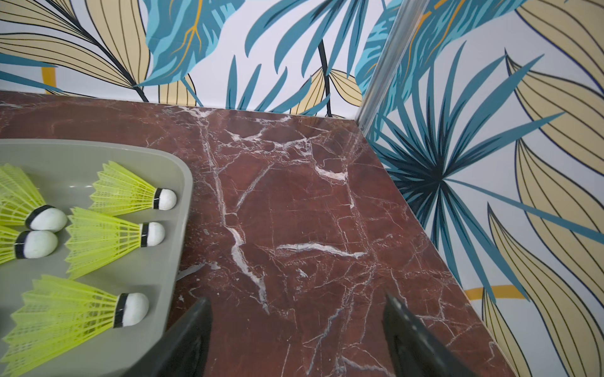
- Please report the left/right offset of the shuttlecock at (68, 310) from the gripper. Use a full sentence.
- The side-to-side move that centers the gripper on the shuttlecock at (68, 310) is 7.0 in left.
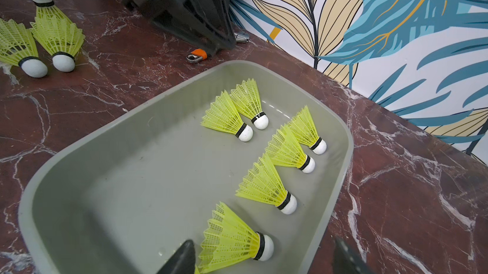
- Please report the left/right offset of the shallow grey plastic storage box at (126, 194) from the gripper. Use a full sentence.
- The side-to-side move that centers the gripper on the shallow grey plastic storage box at (126, 194) is 6.7 in left.
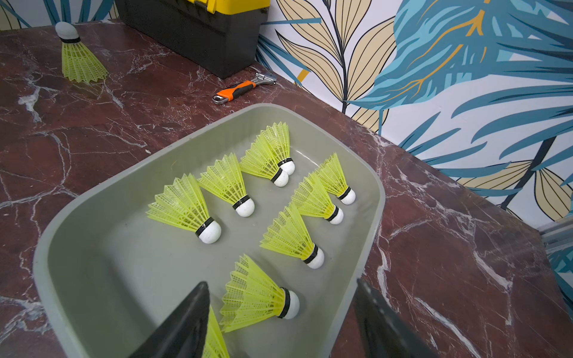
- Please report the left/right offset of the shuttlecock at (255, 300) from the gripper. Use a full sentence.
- The side-to-side move that centers the gripper on the shuttlecock at (255, 300) is 1.0 in left.
